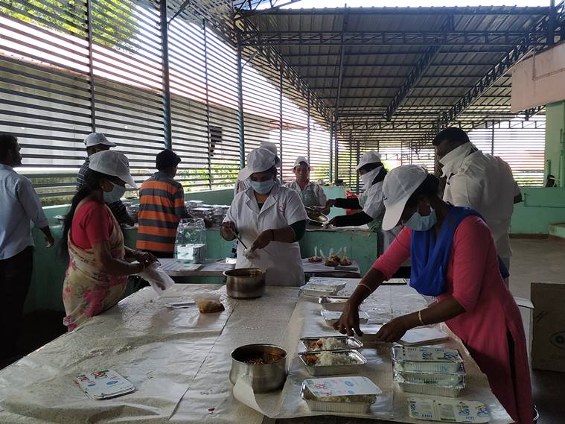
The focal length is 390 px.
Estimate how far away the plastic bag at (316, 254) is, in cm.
288.8
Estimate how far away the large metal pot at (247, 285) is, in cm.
212.2
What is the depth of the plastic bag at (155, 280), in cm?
186.3
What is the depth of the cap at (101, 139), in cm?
300.8
